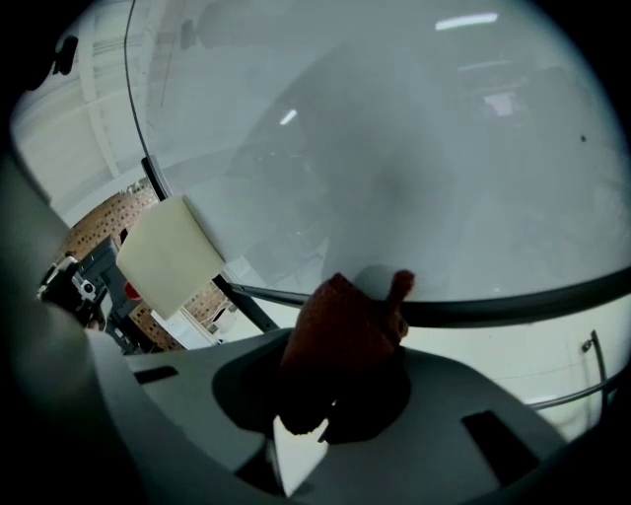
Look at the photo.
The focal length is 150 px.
20 centimeters — is the spot at [222, 286] closer than that to the camera? Answer in JSON.
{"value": false}
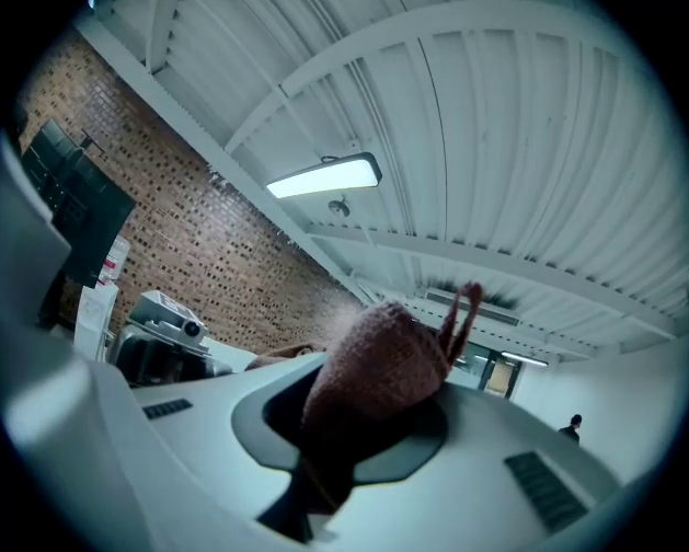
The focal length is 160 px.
320 centimeters — is the spot at [294, 240] closer than that to the camera? Answer in JSON.
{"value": true}
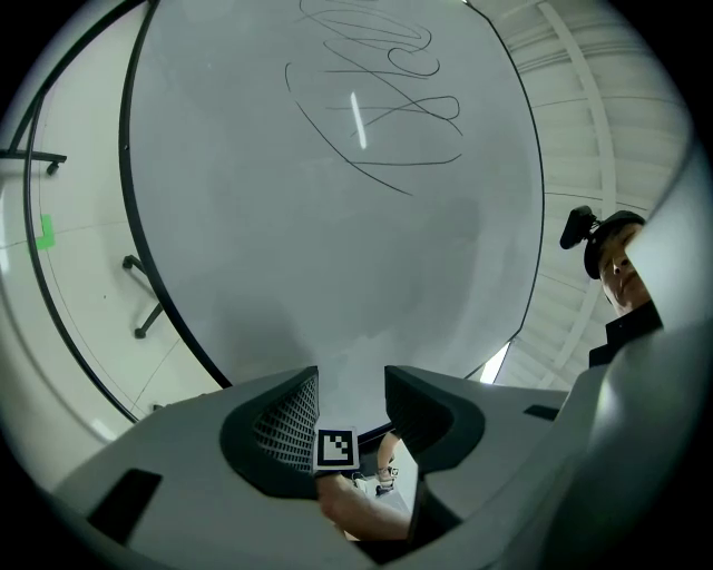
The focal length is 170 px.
16 centimeters — is the spot at [445, 213] closer than that to the camera? Answer in JSON.
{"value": false}
